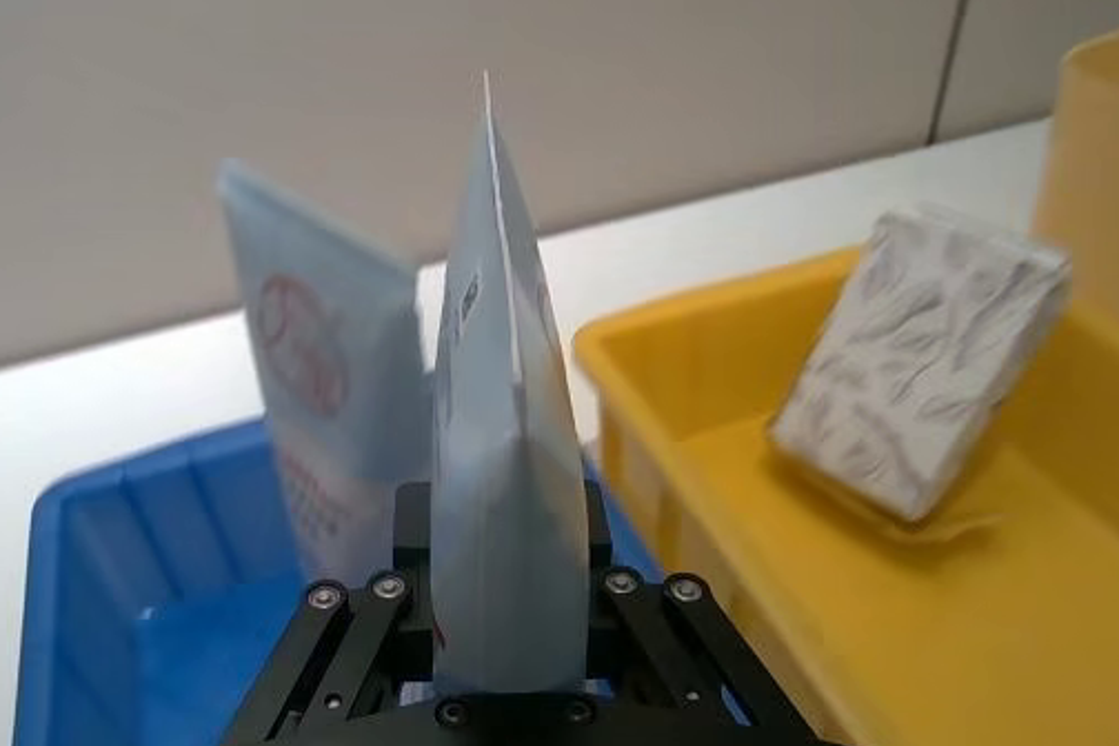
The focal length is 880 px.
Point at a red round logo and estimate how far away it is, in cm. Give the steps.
Pixel: (303, 356)
Edge pixels: (268, 280), (334, 413)
Span in pixels = √((334 − 268)² + (413 − 280)²) = 148 px
True span ≈ 3.9 cm
Depth = focal length × true span / span in pixels = 880 × 3.9 / 148 = 23.2 cm
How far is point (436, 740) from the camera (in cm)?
11.5
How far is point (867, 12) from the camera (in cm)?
53.1
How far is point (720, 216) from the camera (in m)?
0.562
